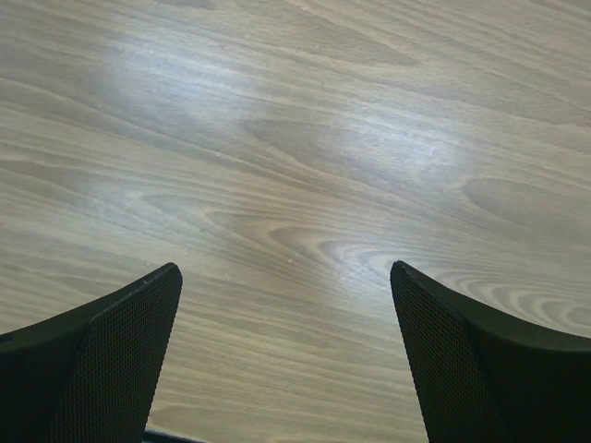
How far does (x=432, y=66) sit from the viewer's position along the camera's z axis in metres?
0.236

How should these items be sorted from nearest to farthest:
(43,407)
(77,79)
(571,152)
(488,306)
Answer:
(43,407), (488,306), (77,79), (571,152)

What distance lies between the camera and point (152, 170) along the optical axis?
0.244 metres

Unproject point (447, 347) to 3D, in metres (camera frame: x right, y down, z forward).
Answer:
(0.040, 0.033, 0.097)

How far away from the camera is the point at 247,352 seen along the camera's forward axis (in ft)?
0.905

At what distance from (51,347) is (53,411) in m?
0.013

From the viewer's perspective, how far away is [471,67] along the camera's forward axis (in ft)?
0.777

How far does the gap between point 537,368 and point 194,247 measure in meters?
0.227

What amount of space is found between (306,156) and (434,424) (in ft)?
0.582

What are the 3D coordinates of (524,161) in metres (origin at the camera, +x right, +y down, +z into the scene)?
(0.158, -0.043, 0.251)

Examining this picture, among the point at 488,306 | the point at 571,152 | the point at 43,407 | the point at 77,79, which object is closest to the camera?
the point at 43,407

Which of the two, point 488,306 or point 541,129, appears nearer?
point 488,306

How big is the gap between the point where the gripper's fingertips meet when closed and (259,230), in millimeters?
110

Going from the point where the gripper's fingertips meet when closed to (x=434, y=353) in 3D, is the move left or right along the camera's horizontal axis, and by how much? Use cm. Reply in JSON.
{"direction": "right", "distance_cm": 4.6}

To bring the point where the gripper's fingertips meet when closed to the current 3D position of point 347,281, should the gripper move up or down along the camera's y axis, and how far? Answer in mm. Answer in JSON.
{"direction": "down", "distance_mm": 22}

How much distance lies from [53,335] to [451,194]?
24.3 cm

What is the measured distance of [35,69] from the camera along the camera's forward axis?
0.228 meters

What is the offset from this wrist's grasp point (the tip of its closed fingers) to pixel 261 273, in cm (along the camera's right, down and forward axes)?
(-2.0, 1.7, 11.3)

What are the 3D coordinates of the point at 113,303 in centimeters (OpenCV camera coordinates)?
(-5.2, 2.3, 10.2)

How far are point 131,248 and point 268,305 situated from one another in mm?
106

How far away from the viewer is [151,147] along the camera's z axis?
9.47 inches

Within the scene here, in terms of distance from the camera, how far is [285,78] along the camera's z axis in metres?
0.234

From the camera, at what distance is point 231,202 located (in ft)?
0.822

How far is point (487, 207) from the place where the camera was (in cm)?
25.7

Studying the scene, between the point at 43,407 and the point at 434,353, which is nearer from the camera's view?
the point at 43,407

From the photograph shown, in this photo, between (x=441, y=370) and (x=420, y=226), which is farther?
(x=420, y=226)

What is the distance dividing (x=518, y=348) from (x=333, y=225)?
0.632ft
